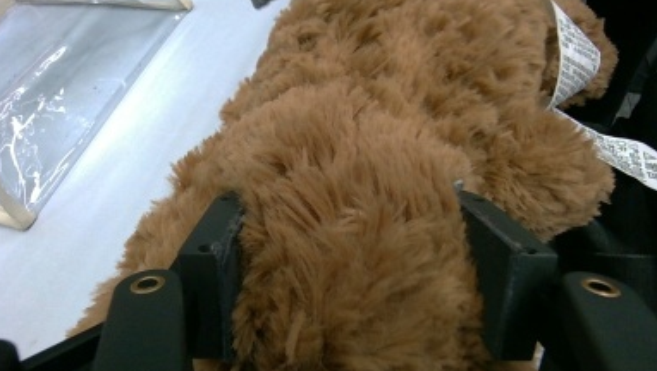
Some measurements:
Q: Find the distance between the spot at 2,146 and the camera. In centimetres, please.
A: 27.0 centimetres.
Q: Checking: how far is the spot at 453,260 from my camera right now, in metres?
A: 0.081 metres.
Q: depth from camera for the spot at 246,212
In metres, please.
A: 0.087 metres.
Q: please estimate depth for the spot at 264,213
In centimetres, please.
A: 8.6 centimetres.
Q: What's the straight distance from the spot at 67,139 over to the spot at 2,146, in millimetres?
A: 51 millimetres.
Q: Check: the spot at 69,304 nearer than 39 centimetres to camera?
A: Yes.
